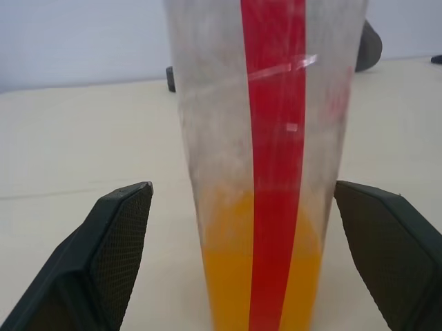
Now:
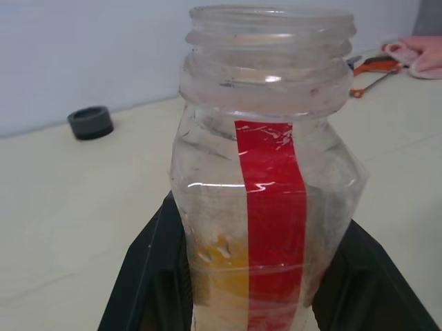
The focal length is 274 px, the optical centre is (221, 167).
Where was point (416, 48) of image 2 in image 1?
out of view
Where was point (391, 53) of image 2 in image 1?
out of view
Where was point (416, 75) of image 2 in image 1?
out of view
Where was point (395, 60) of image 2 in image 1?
out of view
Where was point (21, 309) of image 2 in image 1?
hidden
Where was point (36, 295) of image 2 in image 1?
hidden
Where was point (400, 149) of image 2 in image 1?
out of view
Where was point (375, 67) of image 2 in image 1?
out of view
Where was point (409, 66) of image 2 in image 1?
out of view
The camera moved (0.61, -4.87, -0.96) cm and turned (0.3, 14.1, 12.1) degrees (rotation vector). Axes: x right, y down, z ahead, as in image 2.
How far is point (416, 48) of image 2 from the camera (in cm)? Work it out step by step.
Same point in image 1: out of view, so can't triangulate
Estimated depth ≈ 60.1 cm
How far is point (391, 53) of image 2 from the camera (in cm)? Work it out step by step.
Same point in image 1: out of view, so can't triangulate
Estimated depth ≈ 61.4 cm
